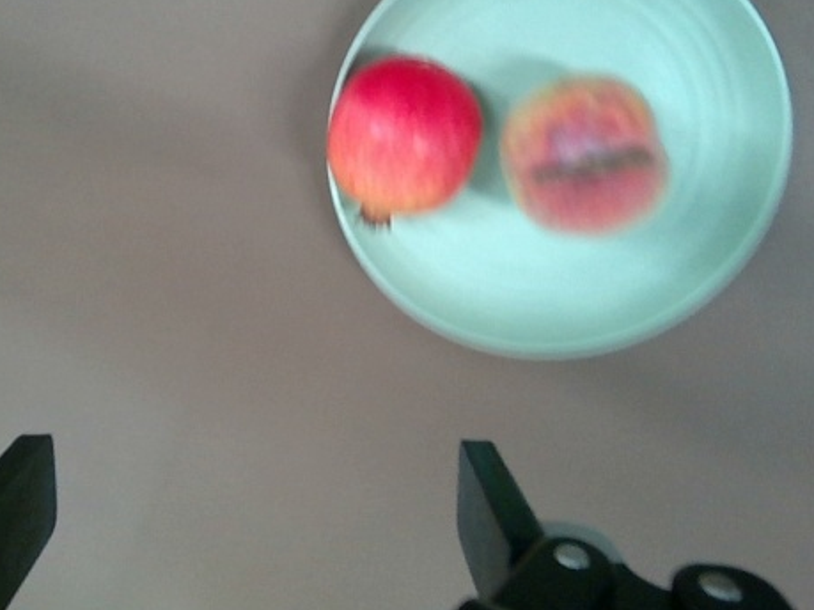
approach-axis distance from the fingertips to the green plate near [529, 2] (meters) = 0.205
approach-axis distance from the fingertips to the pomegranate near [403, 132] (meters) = 0.163
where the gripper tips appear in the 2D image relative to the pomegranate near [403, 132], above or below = below
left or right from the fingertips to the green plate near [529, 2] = right
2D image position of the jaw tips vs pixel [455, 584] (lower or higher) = higher
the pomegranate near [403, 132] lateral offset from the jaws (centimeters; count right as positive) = 5.7
